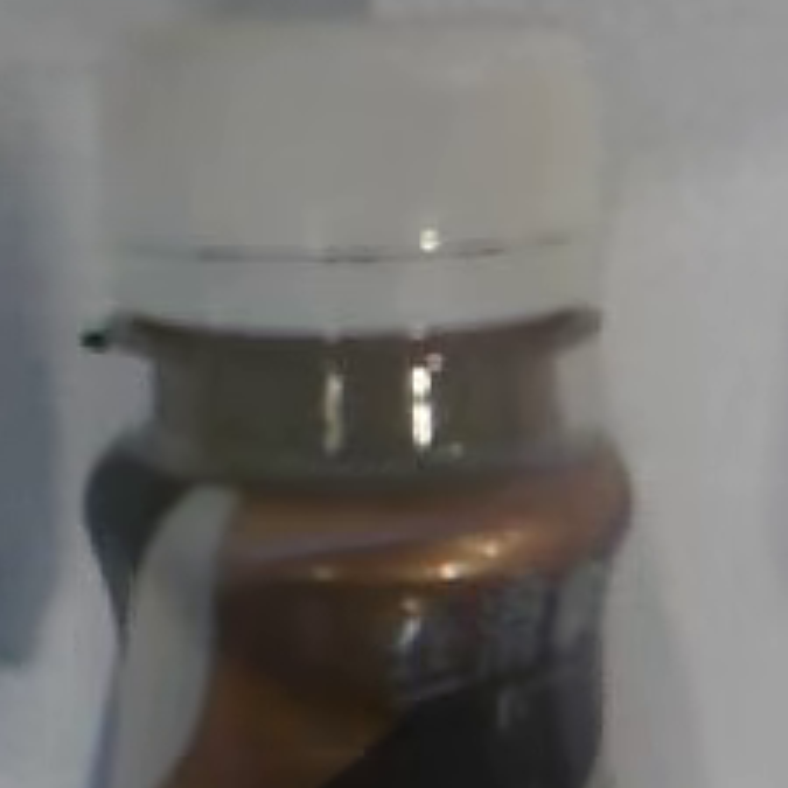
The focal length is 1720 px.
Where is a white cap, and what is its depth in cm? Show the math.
Pixel: (313, 176)
Endpoints: (351, 22), (351, 330)
Span in the image = 330 - 22 = 308 px
True span ≈ 1.8 cm
Depth = focal length * true span / span in the image = 1720 * 1.8 / 308 = 10.1 cm
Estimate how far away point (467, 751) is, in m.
0.109
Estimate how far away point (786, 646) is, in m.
0.155
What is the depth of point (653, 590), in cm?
15.2
